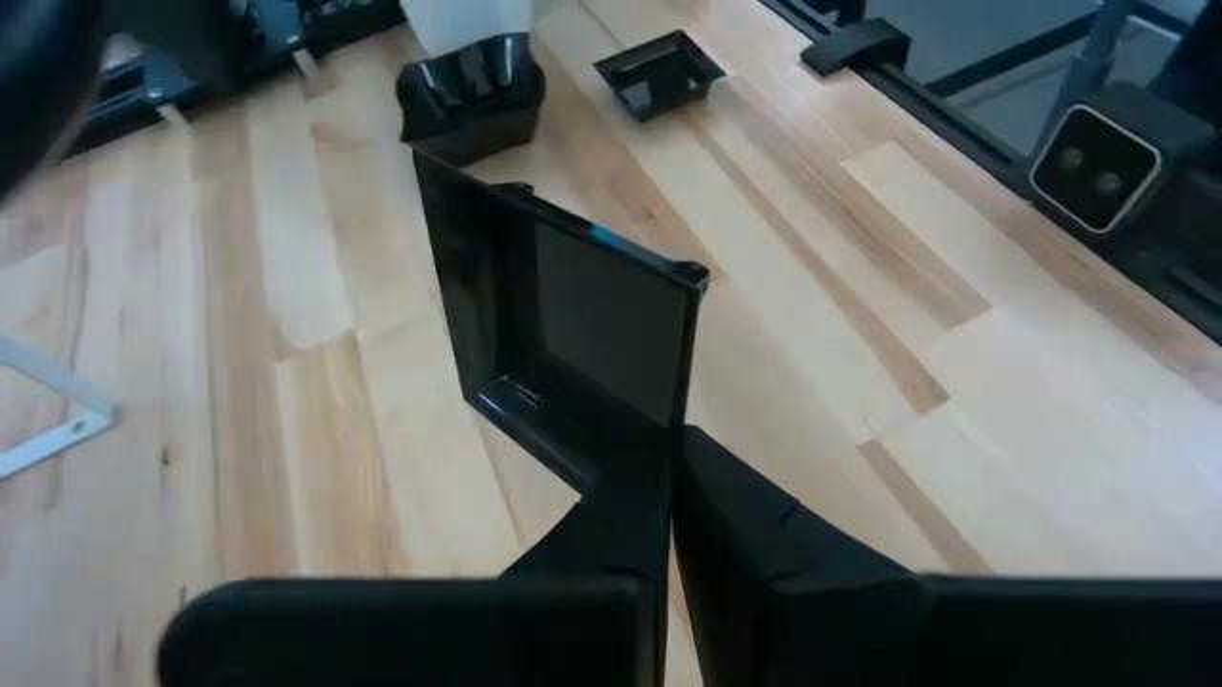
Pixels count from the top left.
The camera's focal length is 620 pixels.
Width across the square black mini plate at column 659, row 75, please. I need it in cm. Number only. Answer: 5.9
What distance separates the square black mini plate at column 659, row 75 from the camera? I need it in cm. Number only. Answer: 38.4
